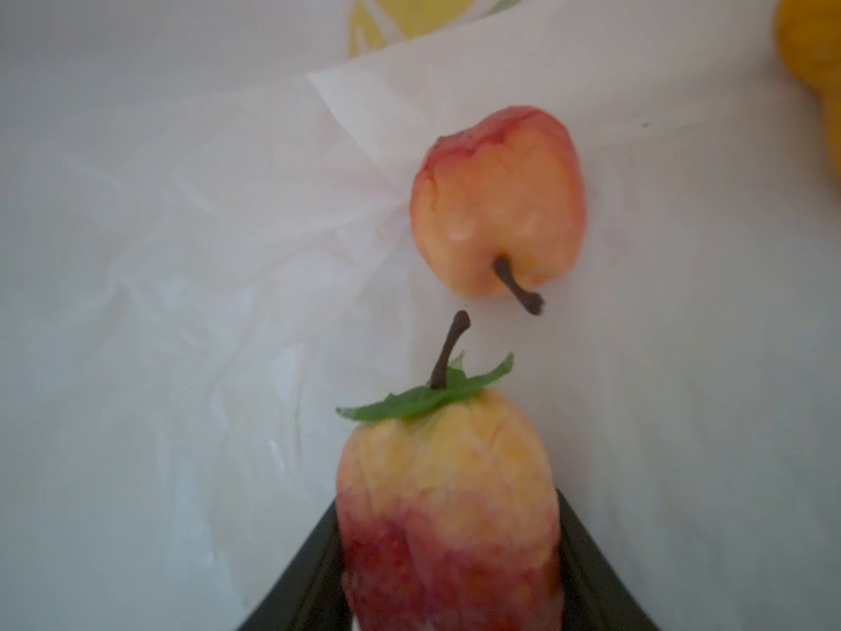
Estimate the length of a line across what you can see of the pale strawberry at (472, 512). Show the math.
Physical span ≈ 4.3 cm
Opposite edges: (338, 519), (558, 508)
Span in the image = sqrt((558 - 338)^2 + (519 - 508)^2) = 220 px
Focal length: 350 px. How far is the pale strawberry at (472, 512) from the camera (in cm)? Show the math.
Depth = focal length * physical span / span in the image = 350 * 4.3 / 220 = 6.8 cm
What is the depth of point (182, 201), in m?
0.234
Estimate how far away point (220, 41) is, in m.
0.294
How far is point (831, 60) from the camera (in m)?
0.106
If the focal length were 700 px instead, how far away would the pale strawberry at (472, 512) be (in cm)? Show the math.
Depth = focal length * physical span / span in the image = 700 * 4.3 / 220 = 13.7 cm
